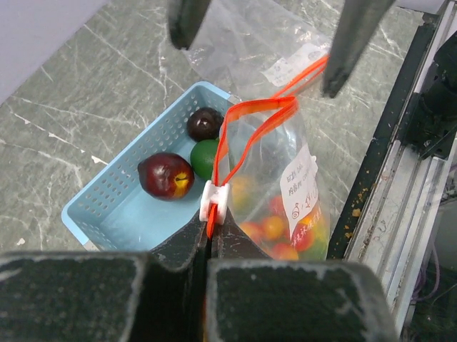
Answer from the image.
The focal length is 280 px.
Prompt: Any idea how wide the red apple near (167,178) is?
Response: 3.2 in

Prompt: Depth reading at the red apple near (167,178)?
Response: 15.8 in

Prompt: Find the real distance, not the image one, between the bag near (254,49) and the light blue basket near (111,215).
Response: 16.9 in

